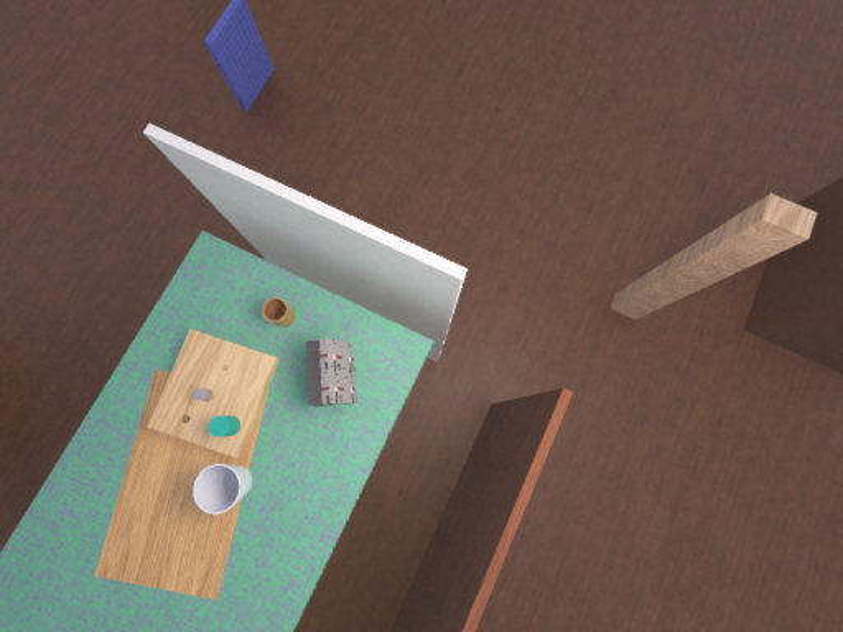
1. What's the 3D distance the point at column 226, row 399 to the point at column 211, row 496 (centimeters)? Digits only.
19
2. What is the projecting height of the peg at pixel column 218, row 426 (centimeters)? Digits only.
6
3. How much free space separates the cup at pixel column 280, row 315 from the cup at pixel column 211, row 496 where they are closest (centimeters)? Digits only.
29
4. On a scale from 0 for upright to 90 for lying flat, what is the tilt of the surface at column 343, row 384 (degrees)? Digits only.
21
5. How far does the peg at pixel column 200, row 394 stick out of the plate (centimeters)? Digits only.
3
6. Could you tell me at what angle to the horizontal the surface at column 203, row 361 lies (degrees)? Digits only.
1
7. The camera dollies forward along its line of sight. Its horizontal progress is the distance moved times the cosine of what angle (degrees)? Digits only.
78
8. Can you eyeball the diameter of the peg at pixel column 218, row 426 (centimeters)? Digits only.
4
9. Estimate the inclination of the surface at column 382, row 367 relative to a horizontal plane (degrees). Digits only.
0
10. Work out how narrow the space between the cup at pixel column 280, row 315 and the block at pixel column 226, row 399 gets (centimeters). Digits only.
7
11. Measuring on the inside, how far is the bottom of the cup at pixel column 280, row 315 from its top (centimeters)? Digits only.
6
